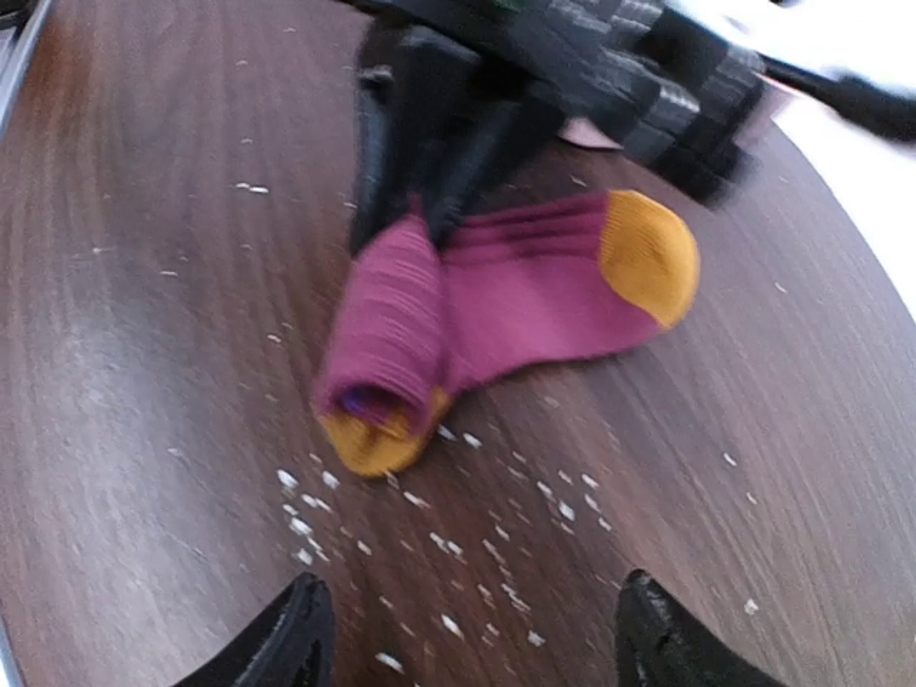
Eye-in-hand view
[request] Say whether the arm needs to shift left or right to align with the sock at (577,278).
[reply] right
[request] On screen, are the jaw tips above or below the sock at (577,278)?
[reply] below
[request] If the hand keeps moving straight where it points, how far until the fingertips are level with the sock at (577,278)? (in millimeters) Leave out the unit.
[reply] 129
